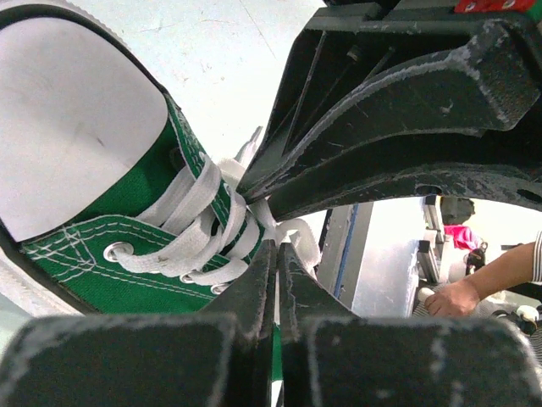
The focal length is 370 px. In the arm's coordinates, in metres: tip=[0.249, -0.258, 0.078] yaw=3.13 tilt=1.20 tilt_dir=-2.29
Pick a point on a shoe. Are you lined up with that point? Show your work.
Shoe: at (85, 205)
Going straight down, the gripper lands at: (244, 243)
Error right in the image ≈ -0.059 m
Error up in the image ≈ 0.020 m
Image right, in the arm's axes = (cos(yaw), sin(yaw)) = (cos(3.13), sin(3.13)) = (-1.000, 0.012)
Image up, in the arm's axes = (-sin(yaw), cos(yaw)) = (-0.012, -1.000)
Move = error right * image right + error up * image up = -0.059 * (-1.000, 0.012) + 0.020 * (-0.012, -1.000) = (0.059, -0.021) m
New position = tip + move = (0.249, -0.258) + (0.059, -0.021) = (0.308, -0.279) m
Distance to move = sqrt(0.059^2 + (-0.021)^2) = 0.063 m
Lined up (within 0.02 m)? 0.063 >= 0.02, so no
